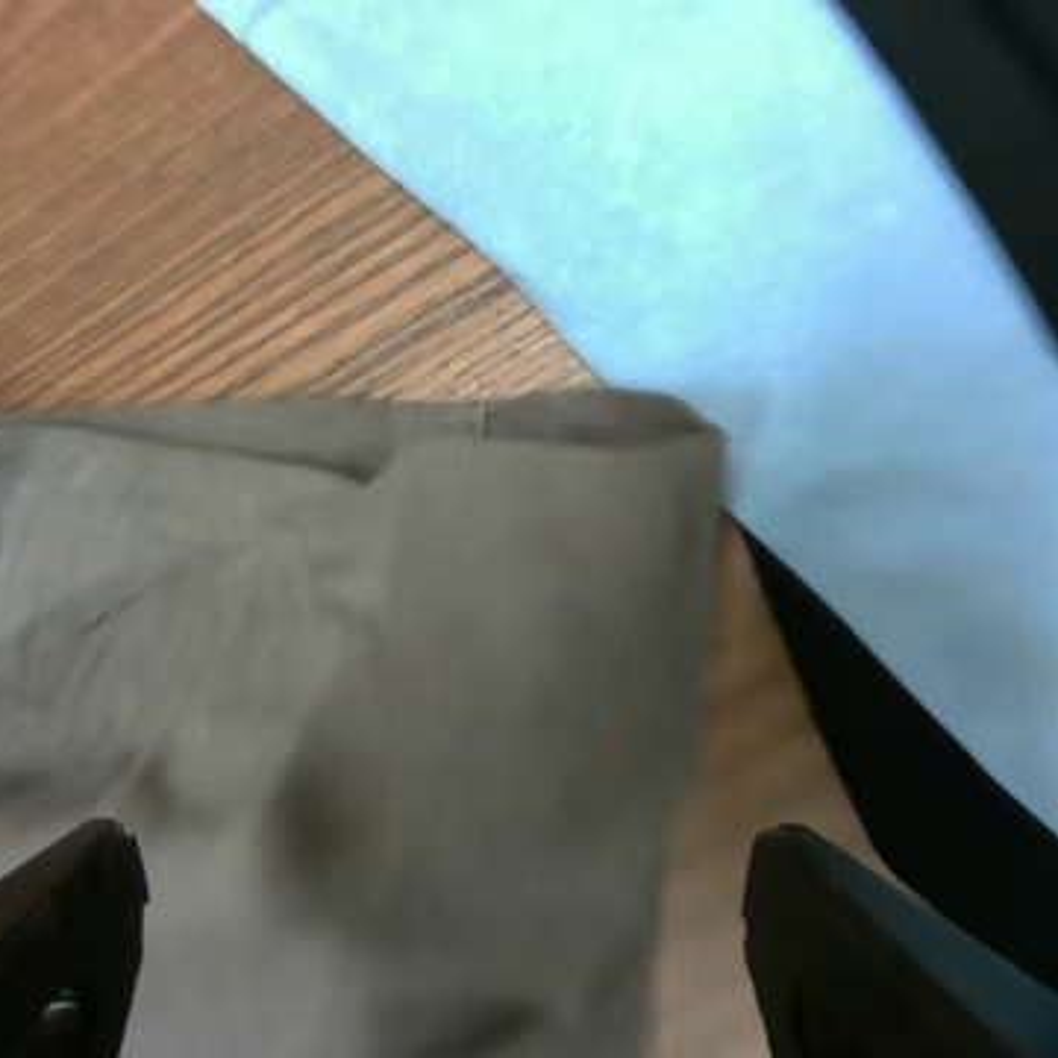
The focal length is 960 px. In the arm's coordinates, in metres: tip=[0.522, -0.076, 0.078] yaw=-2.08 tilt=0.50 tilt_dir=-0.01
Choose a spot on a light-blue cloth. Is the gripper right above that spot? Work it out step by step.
Light-blue cloth: pixel (668, 148)
Going straight down, the gripper lands at: (554, 721)
Offset right in the picture ≈ 0.020 m
Offset up in the picture ≈ 0.100 m
Picture right, in the arm's axes = (cos(yaw), sin(yaw)) = (cos(-2.08), sin(-2.08)) = (-0.487, -0.873)
Picture up, in the arm's axes = (-sin(yaw), cos(yaw)) = (0.873, -0.487)
Move = offset right · picture right + offset up · picture up = 0.020 · (-0.487, -0.873) + 0.100 · (0.873, -0.487) = (0.078, -0.066) m
Goal = tip + move = (0.522, -0.076) + (0.078, -0.066) = (0.600, -0.142) m
Distance to move = √(0.078² + (-0.066)²) = 0.102 m
Lined up (within 0.02 m)? 0.102 ≥ 0.02, so no
